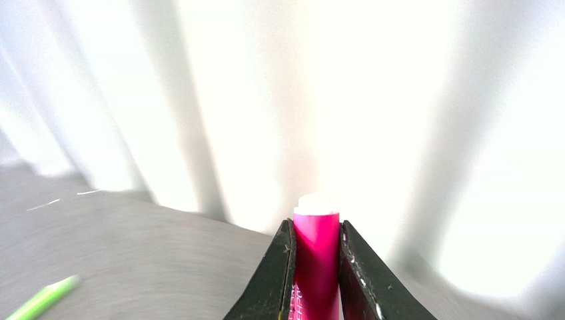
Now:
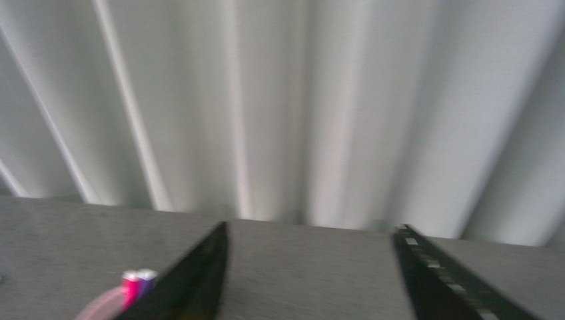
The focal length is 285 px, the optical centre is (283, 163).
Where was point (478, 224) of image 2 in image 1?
out of view
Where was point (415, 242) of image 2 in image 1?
on the gripper
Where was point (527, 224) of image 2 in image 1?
out of view
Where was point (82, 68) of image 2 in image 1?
[146, 45]
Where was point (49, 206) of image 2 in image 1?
[118, 202]
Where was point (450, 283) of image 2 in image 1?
on the gripper
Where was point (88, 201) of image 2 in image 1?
[156, 201]
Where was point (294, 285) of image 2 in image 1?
out of view
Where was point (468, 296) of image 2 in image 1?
on the gripper
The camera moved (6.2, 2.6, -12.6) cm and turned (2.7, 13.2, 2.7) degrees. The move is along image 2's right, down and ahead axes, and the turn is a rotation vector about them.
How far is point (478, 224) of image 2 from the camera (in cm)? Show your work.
Same point in image 1: out of view, so can't triangulate
Depth by eye ≈ 51.1 cm
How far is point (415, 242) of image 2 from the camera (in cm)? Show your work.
Same point in image 1: it moves with the camera, so can't triangulate
Depth by eye ≈ 8.5 cm
